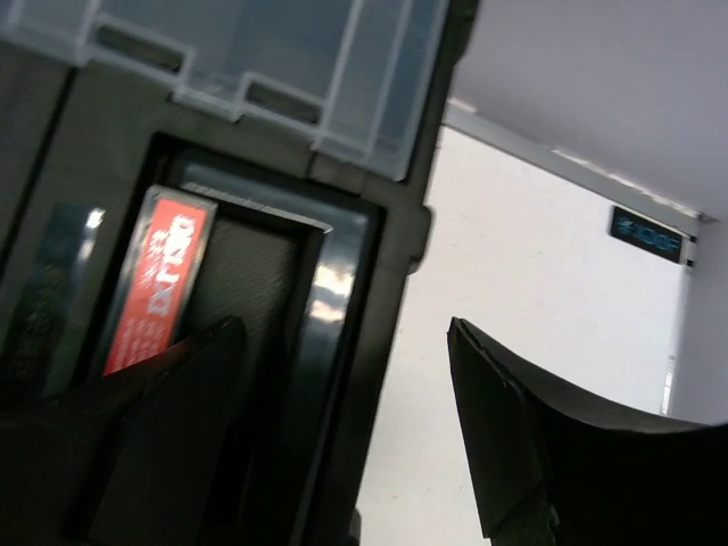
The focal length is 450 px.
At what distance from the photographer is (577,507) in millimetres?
64

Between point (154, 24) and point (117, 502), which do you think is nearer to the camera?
point (117, 502)

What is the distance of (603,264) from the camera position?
0.45 metres

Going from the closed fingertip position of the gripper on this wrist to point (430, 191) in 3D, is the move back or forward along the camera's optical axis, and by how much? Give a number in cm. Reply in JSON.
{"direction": "forward", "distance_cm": 24.4}

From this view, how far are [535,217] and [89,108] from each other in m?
0.39

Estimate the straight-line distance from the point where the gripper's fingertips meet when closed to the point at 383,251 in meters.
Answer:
0.03

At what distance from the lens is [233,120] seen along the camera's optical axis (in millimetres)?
139

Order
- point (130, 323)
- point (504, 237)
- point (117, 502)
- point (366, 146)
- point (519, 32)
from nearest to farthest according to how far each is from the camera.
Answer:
point (117, 502), point (130, 323), point (366, 146), point (519, 32), point (504, 237)

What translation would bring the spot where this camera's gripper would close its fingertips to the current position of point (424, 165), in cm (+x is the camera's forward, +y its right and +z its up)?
(1.0, 2.8, 5.7)

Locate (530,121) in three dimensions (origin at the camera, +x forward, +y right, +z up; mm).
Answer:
(420, 158, 150)

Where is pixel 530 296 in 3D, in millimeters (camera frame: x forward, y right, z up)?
(421, 158, -16)

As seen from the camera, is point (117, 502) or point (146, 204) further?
point (146, 204)

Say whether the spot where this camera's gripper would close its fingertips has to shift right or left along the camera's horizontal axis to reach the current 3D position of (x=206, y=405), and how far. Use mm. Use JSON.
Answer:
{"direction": "left", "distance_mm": 35}

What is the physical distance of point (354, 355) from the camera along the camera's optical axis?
0.15 m

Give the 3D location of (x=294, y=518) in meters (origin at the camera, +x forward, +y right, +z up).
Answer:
(0.137, -0.022, -0.074)

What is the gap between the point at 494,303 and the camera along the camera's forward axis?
0.41 meters

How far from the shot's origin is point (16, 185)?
118 millimetres

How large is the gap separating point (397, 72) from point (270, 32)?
45 mm

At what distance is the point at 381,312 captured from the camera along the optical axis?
15.1 centimetres

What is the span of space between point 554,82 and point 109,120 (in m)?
0.35

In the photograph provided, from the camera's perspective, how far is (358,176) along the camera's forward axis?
0.15 m

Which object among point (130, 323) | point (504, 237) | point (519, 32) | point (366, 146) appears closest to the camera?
point (130, 323)

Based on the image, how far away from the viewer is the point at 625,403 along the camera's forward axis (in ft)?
1.49

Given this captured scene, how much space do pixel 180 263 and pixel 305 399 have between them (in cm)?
5.6

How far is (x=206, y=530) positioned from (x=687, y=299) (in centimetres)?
56.4

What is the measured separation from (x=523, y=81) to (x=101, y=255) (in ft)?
1.19

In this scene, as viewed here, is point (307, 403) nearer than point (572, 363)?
Yes
